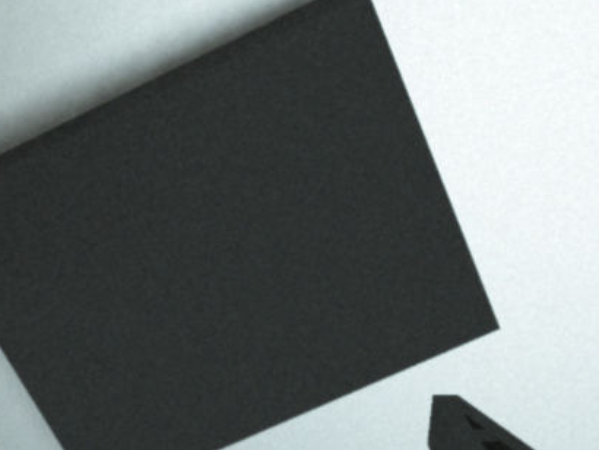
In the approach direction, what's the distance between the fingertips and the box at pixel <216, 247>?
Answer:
156 millimetres.
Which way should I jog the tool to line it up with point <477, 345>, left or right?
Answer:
Right.
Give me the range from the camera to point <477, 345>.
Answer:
352 millimetres.
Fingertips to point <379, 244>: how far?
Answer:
171 millimetres.
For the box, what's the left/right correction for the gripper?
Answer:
Right 3 millimetres.
